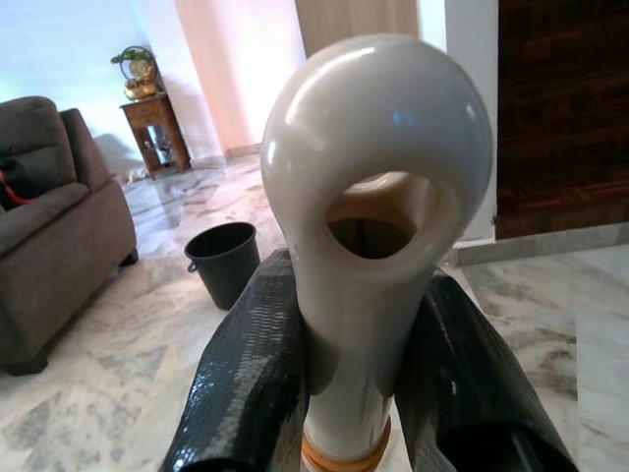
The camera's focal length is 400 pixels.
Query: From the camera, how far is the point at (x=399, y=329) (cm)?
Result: approximately 6.5 cm
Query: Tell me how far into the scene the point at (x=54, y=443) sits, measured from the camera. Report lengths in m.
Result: approximately 1.131 m
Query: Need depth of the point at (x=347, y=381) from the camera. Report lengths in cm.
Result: approximately 7.3 cm
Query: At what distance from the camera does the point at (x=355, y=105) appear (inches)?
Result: approximately 2.3 in
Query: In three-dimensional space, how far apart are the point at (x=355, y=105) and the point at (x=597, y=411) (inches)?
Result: approximately 44.8 in
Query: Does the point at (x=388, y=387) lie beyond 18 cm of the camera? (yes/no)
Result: no
